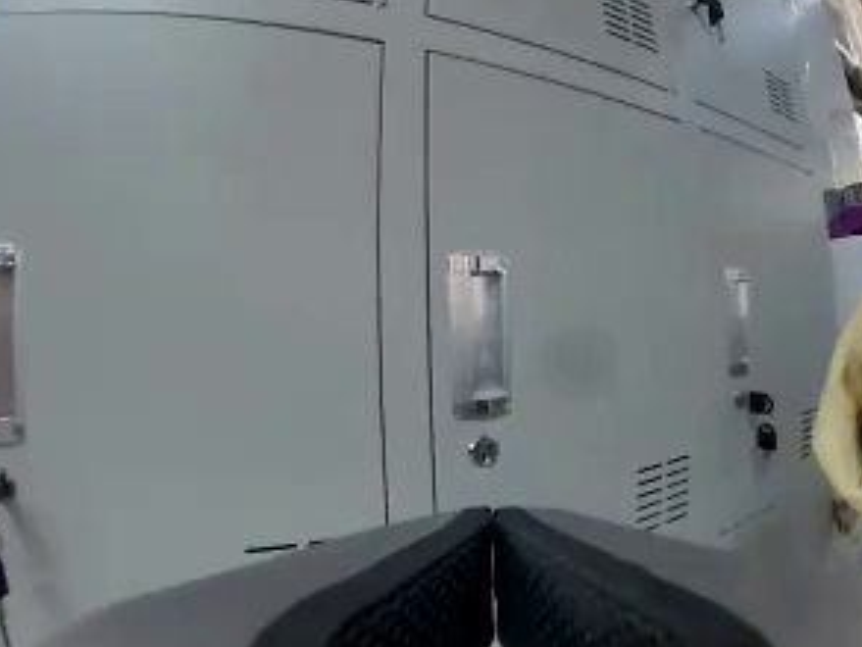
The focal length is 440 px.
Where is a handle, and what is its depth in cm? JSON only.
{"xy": [475, 274], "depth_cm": 28.7}
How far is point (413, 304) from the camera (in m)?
0.267
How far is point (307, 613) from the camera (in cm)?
6.1
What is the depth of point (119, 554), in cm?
17.9
